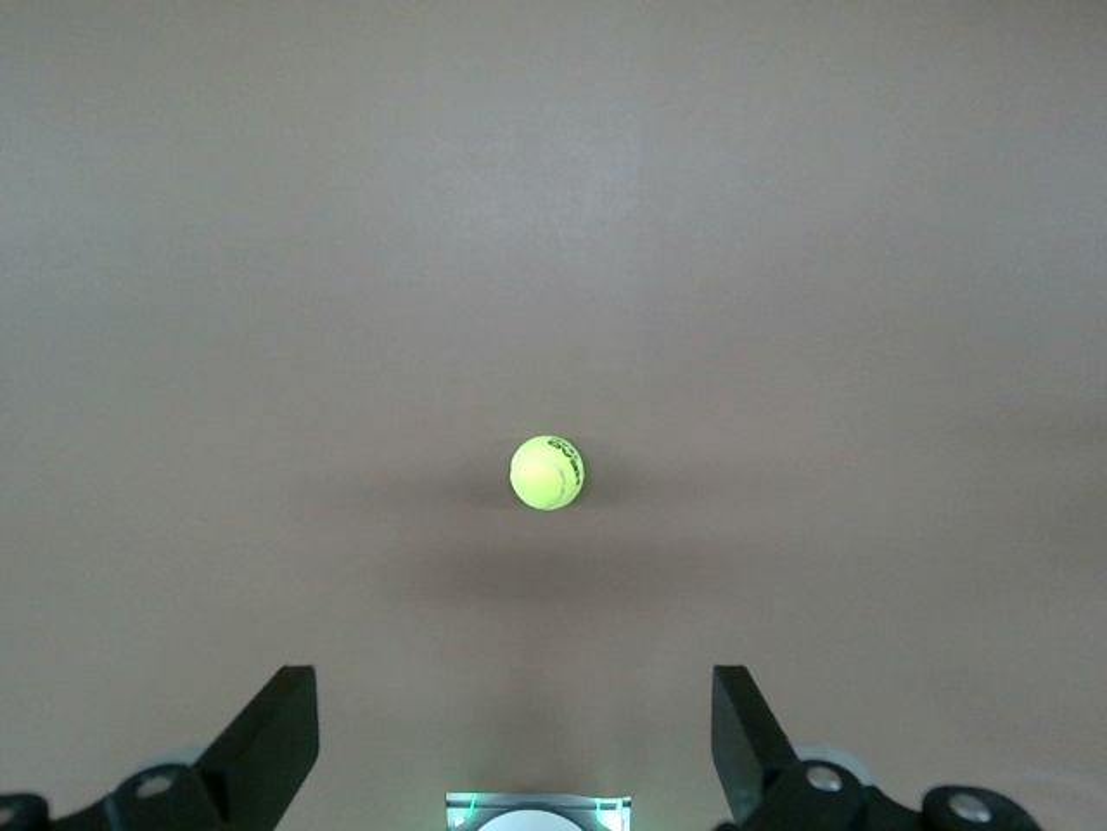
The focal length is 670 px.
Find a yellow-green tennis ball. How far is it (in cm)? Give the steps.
Pixel: (547, 470)
Opposite edges: (509, 473), (585, 473)
Size in pixels = 585 − 509 = 76 px
Actual size ≈ 6.7 cm
Depth = focal length × actual size / size in pixels = 670 × 6.7 / 76 = 59.1 cm
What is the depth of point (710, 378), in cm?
61.8
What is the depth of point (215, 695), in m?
0.686
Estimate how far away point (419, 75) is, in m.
0.576
